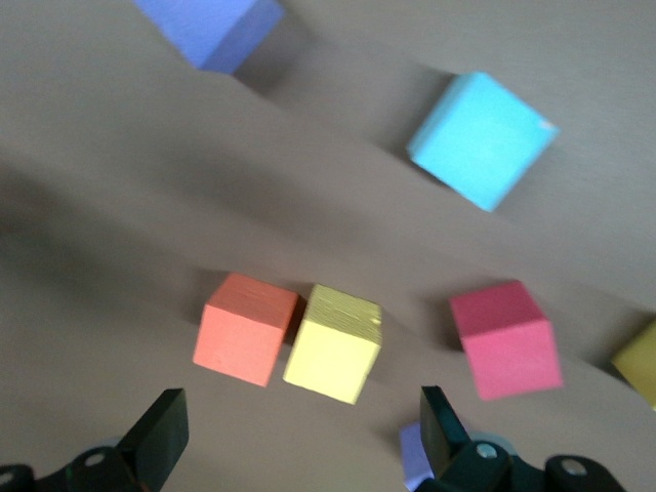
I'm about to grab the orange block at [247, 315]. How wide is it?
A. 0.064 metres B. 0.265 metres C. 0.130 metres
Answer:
A.
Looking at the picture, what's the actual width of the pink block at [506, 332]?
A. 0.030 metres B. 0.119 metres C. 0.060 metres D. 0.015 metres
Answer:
C.
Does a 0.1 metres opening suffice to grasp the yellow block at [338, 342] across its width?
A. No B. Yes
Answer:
B.
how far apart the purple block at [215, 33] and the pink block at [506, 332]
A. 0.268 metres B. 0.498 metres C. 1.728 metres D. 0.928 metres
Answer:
A.
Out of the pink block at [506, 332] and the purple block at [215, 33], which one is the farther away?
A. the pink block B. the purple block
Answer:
A.
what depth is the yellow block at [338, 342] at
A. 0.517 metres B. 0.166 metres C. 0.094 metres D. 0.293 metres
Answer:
D.
